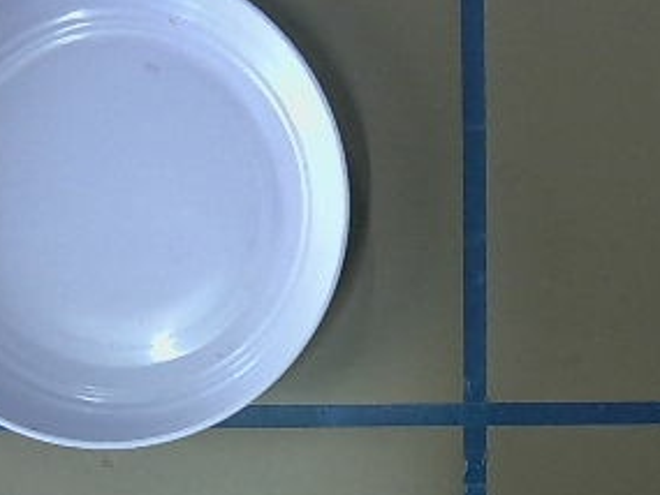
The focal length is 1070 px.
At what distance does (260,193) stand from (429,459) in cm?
13.5

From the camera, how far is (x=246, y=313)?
0.459 meters

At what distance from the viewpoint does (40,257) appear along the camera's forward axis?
0.467m

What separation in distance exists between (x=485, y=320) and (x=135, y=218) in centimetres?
15.5

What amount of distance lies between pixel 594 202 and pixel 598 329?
5.4 cm

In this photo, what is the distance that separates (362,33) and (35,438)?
22.3 centimetres

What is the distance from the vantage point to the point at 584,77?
17.74 inches

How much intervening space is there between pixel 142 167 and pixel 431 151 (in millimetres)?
122

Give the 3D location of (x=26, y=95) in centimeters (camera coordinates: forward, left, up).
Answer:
(46.5, 12.6, 6.3)

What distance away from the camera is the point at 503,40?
1.489 ft

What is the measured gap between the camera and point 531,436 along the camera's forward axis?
17.69 inches

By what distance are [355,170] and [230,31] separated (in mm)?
76

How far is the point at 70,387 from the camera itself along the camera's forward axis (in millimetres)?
461

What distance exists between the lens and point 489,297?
45.2 cm

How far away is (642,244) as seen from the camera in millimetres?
447

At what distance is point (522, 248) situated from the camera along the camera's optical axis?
17.77 inches

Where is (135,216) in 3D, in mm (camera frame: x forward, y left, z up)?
(464, 82, 13)

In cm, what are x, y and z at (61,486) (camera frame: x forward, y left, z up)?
(46.7, 11.6, -10.4)
